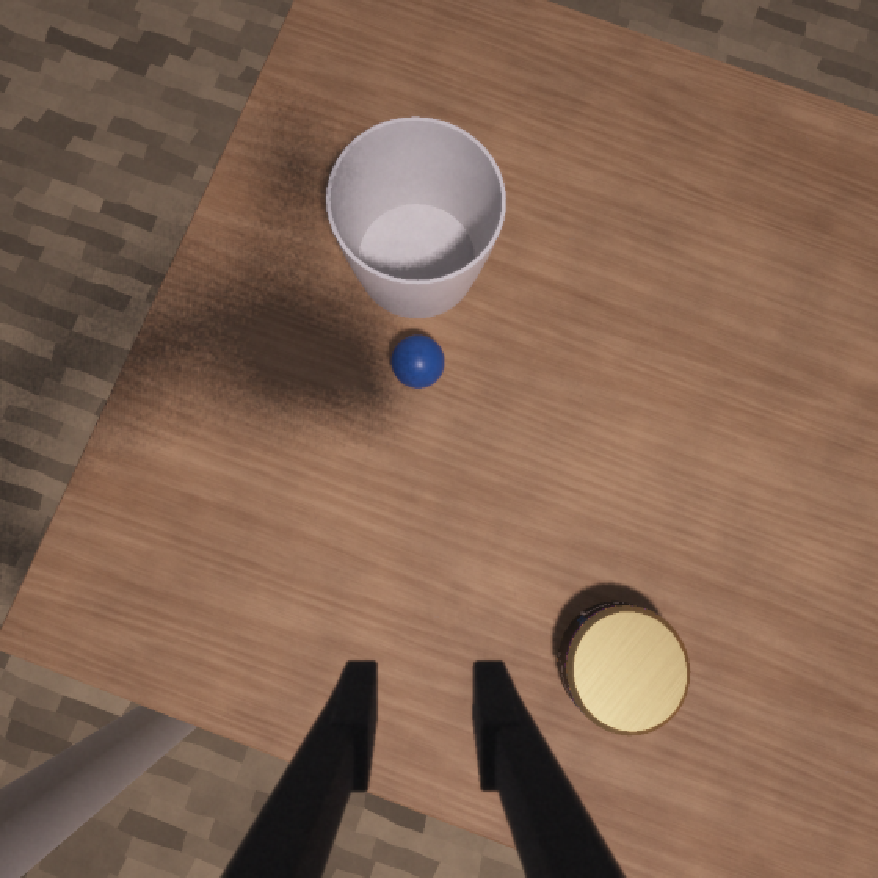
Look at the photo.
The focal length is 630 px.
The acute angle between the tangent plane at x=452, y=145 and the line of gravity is 5°.
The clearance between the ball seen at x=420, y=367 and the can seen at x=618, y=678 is 7.8 inches.
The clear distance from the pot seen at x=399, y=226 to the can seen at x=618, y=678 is 9.5 inches.
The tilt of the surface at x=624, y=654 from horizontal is 0°.
